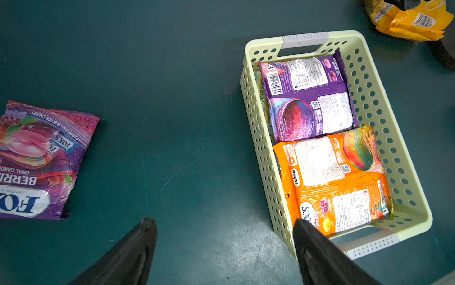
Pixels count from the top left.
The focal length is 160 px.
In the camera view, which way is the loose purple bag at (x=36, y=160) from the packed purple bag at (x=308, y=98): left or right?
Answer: Left
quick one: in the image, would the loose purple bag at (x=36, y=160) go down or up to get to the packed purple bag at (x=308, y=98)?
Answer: Up
